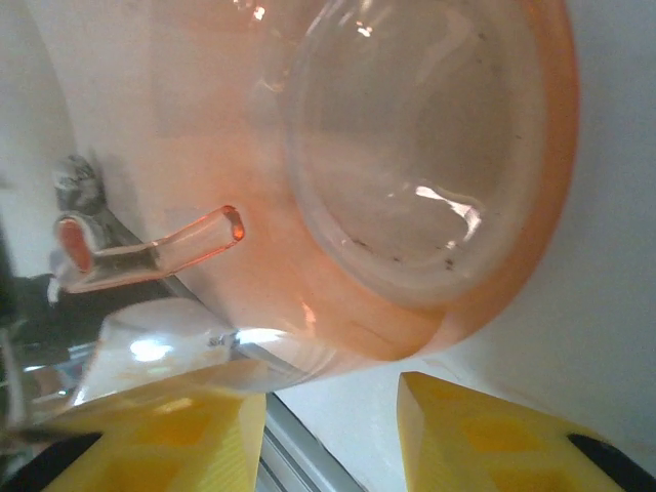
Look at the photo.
[request] If I drew a straight line from the point at (399,263) to the dripper at (410,154), how long would it be, in millimeters?
[reply] 30 mm
[request] depth of the dripper at (410,154)
I need it in millimeters.
[reply] 103 mm
[request] Estimate the distance from the camera to the point at (399,263). I need it in millimeters.
[reply] 112 mm
[request] how much further back is the point at (421,237) compared to the point at (648,387)
I need it in millimeters.
[reply] 35 mm
[request] Straight-line distance, the point at (415,295) to the point at (325,470), in millimeters?
[reply] 108 mm
[request] Estimate, in the real 3D scene, the distance from the point at (412,59) to the point at (648,387). I need it in millimeters.
[reply] 84 mm
[request] How far is the point at (412,59) from me, looking through this camera, in millimeters?
[reply] 99 mm
